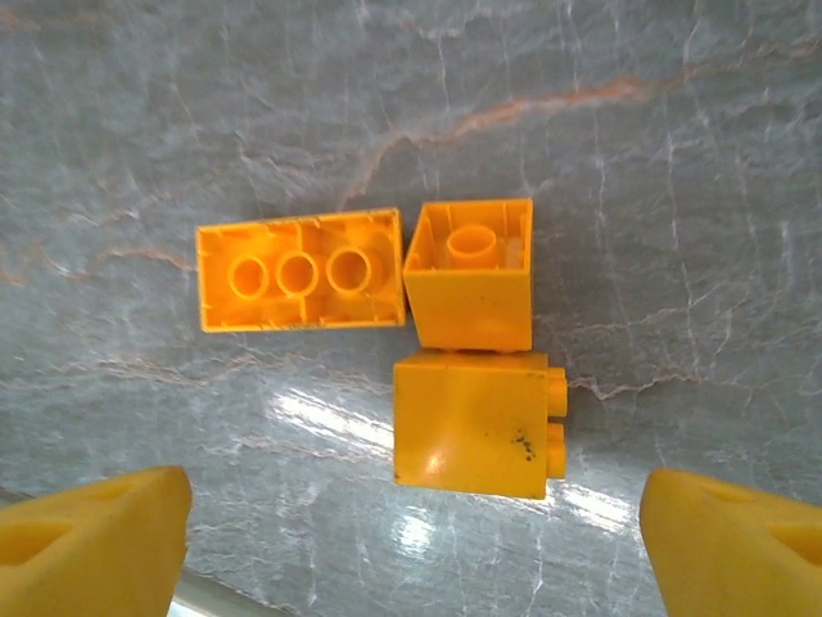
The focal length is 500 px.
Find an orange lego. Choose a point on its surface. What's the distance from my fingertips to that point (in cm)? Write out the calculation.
Where the fingertips would meet: at (418, 493), depth ≈ 9.3 cm
Orange lego: at (324, 270), depth ≈ 14.4 cm
Ahead = object depth − fingertip depth = 14.4 − 9.3 = 5.1 cm
Right of the fingertips ≈ -2.7 cm
Down from the fingertips ≈ -4.5 cm
Straight-line distance = √(ahead² + right² + down²) = √(5.1² + (-2.7)² + (-4.5)²) = 7.3 cm
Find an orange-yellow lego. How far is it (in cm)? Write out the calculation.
Position in the image: (475, 431)
Edges: (395, 423), (562, 425)
Apparent span = √((562 − 395)² + (425 − 423)²) = 167 px
True span ≈ 4.4 cm
Depth = focal length × true span ÷ apparent span = 500 × 4.4 ÷ 167 = 13.2 cm
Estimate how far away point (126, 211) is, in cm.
18.5
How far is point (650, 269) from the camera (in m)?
0.140
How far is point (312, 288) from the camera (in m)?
0.142
